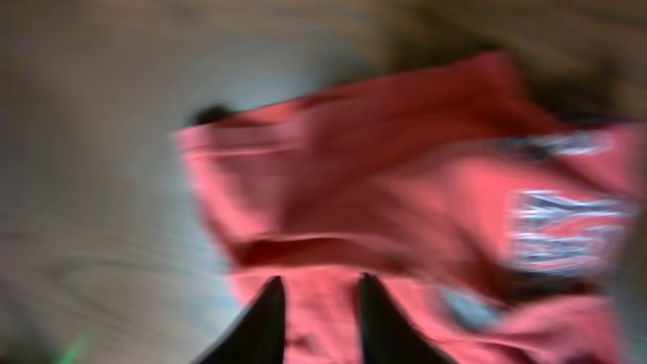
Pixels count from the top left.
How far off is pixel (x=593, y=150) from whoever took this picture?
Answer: The z-distance from the camera to pixel (x=593, y=150) is 6.9 in.
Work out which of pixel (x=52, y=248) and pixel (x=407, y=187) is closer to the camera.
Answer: Depth-wise, of pixel (x=52, y=248) and pixel (x=407, y=187), the nearer is pixel (x=407, y=187).
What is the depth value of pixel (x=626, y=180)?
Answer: The camera is separated from pixel (x=626, y=180) by 7.1 in.
